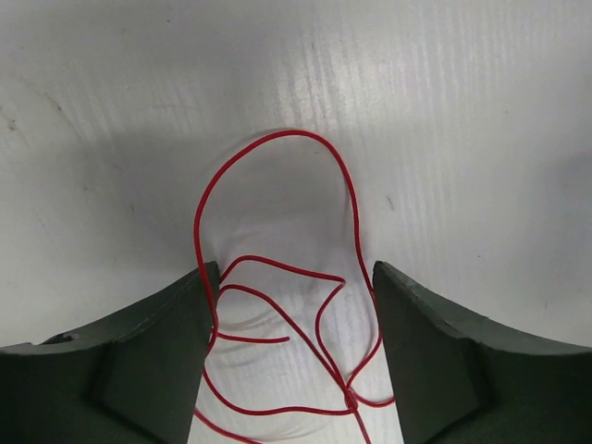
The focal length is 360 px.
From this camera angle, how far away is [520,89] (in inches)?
5.18

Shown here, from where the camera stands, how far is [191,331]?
0.361 ft

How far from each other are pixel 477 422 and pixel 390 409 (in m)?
0.139

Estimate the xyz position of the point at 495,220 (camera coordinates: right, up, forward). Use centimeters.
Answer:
(8.5, 0.5, 15.2)

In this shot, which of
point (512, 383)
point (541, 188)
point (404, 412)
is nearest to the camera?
point (512, 383)

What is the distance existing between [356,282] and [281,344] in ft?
0.145

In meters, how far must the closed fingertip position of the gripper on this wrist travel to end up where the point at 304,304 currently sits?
0.017

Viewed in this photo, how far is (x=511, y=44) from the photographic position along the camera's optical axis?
4.92 inches

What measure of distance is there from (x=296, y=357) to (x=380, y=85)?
4.74 inches

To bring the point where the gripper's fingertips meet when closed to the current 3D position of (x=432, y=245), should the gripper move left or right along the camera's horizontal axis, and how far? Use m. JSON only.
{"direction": "right", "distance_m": 0.060}

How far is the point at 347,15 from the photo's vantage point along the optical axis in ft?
0.376

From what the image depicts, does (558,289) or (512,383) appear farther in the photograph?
(558,289)

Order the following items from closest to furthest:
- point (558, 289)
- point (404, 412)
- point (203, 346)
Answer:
point (404, 412), point (203, 346), point (558, 289)

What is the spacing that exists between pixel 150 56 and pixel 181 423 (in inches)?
4.35

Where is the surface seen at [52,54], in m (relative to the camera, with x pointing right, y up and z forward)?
(-0.073, 0.054, 0.108)

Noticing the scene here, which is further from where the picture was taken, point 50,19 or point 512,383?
point 50,19

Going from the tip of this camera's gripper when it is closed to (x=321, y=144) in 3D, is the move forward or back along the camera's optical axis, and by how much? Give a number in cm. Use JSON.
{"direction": "back", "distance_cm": 1.9}

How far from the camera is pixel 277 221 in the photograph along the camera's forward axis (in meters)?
0.140

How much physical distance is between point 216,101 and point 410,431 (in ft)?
0.382

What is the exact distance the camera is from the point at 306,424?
185 millimetres

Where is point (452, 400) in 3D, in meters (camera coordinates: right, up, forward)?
(0.032, -0.034, 0.072)

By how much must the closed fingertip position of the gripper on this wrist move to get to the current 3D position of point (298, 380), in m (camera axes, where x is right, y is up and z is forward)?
(0.003, -0.054, 0.024)

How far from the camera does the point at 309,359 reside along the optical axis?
16.9 cm

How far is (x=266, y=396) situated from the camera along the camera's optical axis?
0.572 ft

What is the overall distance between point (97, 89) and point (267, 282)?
0.300 feet

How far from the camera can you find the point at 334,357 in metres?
0.171

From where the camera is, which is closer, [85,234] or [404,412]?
[404,412]
